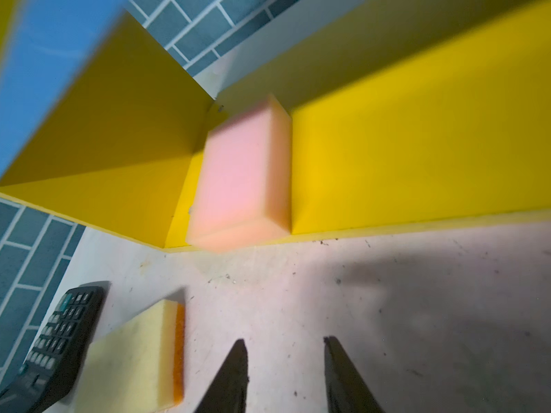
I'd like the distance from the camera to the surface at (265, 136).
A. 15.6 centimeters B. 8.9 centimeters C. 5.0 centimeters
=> A
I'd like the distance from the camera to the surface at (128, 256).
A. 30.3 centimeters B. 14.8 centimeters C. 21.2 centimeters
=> A
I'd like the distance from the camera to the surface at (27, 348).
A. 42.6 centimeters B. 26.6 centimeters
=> A
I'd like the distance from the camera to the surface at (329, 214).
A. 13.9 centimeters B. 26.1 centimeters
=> A
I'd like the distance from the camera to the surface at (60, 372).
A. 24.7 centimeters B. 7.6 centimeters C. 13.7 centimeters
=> A
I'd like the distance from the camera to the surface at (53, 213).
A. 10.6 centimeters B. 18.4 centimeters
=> B
